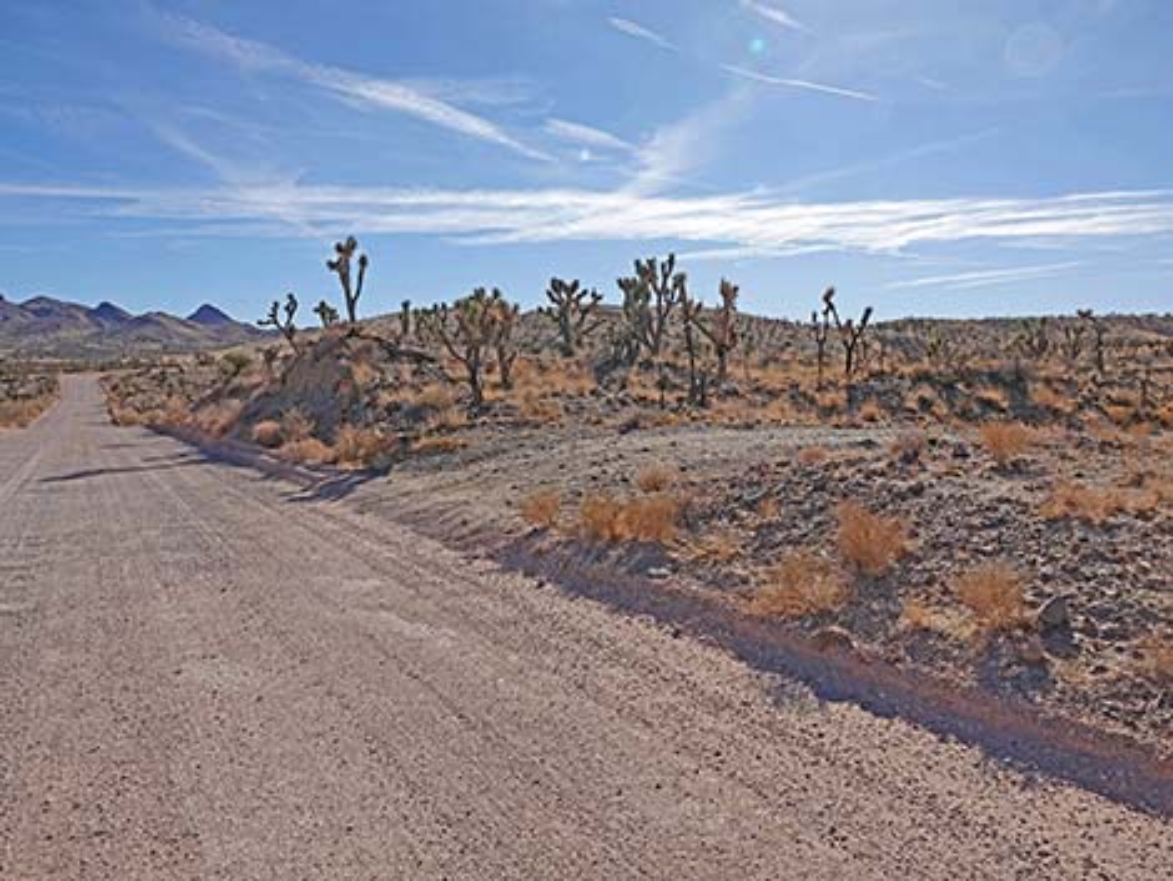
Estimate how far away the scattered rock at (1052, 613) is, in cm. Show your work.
Edges: (1054, 596), (1054, 629)
Physical size ≈ 23.2 cm
Apparent size = 629 - 596 = 33 px
Focal length ≈ 970 px
Distance from the camera = focal length · physical size / apparent size = 970 · 23.2 / 33 = 681.9 cm
